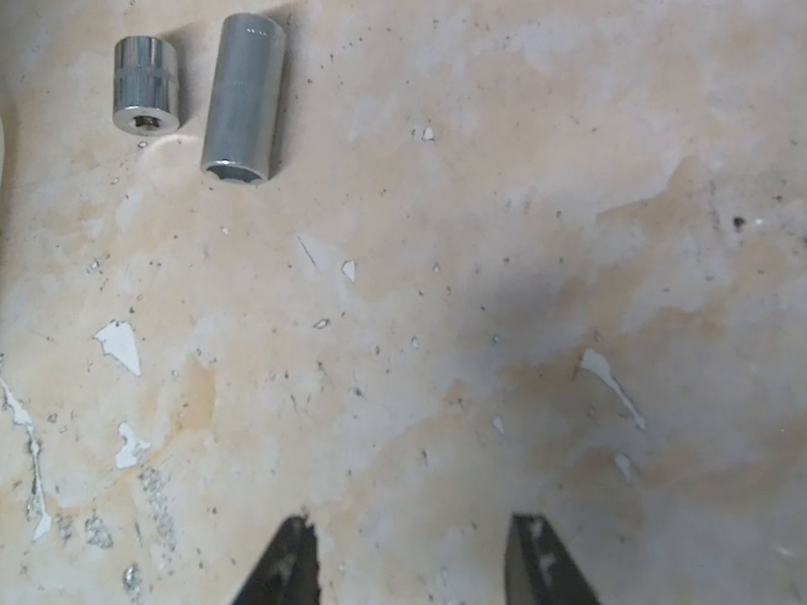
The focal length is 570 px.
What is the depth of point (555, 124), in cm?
15.9
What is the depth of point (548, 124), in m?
0.16
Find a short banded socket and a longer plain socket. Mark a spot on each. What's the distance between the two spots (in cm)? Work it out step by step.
Short banded socket: pixel (144, 84), depth ≈ 18.0 cm
Longer plain socket: pixel (246, 97), depth ≈ 16.8 cm
Offset across the image ≈ 3.6 cm
Depth offset = 18.0 - 16.8 = 1.2 cm
Straight-line distance = √(offset across the image² + depth offset²) = √(3.6² + 1.2²) = 3.8 cm
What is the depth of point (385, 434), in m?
0.15
